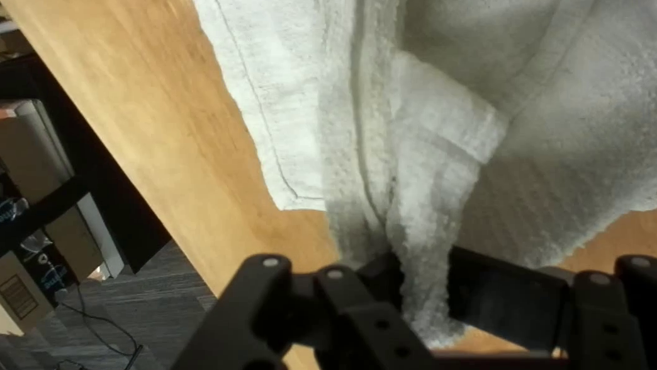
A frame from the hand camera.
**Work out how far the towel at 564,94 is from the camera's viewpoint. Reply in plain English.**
Relative to the camera, the towel at 564,94 sits at a depth of 7.0 in.

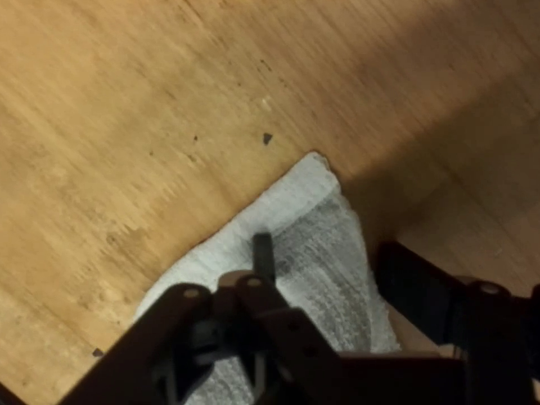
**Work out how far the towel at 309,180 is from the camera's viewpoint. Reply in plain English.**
Relative to the camera, the towel at 309,180 sits at a depth of 6.1 in.

